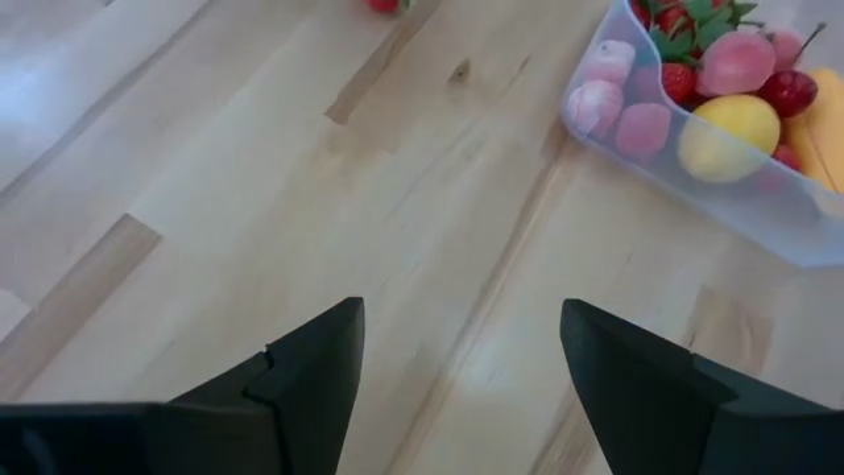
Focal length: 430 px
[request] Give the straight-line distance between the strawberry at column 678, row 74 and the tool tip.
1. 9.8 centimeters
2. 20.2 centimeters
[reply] 2. 20.2 centimeters
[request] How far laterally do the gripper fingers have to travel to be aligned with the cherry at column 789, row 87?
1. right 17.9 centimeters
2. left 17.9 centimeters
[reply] 1. right 17.9 centimeters
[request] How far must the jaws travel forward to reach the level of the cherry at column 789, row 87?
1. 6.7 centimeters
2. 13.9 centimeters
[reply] 2. 13.9 centimeters
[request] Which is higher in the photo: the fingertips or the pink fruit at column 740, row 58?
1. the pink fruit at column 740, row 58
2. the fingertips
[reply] 1. the pink fruit at column 740, row 58
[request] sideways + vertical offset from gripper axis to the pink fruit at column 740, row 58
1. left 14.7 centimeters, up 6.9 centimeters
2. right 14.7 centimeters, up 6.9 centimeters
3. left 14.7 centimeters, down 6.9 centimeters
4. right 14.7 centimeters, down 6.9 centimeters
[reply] 2. right 14.7 centimeters, up 6.9 centimeters
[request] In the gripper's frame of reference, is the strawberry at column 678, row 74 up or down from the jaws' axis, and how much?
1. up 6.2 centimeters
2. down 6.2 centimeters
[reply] 1. up 6.2 centimeters
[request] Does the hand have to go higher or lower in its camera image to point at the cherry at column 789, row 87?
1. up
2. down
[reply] 1. up
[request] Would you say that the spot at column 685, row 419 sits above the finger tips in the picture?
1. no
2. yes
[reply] 1. no
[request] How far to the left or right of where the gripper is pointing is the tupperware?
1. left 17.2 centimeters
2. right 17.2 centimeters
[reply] 2. right 17.2 centimeters
